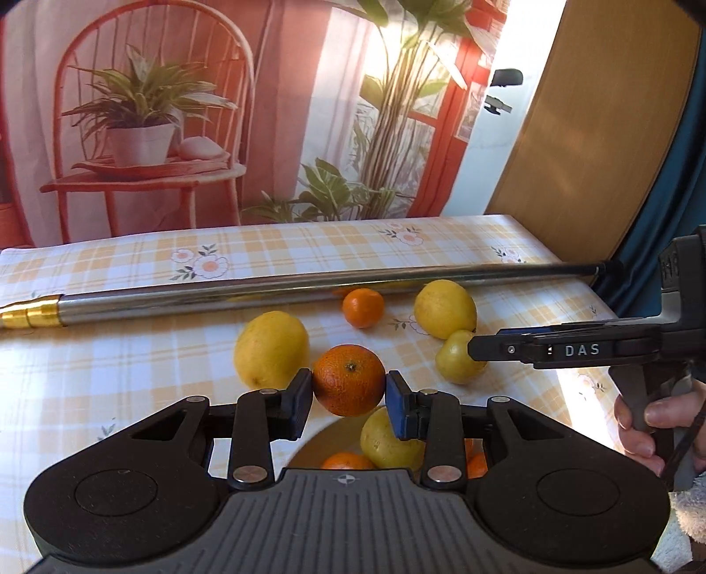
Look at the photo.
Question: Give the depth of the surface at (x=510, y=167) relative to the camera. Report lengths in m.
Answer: Approximately 0.594 m.

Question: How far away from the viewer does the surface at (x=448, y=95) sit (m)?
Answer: Approximately 0.593 m.

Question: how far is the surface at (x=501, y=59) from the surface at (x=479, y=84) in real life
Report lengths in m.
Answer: Approximately 0.192 m.

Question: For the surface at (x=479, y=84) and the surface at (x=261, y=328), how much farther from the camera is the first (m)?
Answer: Approximately 0.364 m.

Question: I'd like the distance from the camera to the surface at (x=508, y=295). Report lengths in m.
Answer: Approximately 0.398 m.

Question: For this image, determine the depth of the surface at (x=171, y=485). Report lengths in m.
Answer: Approximately 0.051 m.

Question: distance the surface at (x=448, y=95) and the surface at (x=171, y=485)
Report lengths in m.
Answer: Approximately 0.766 m.

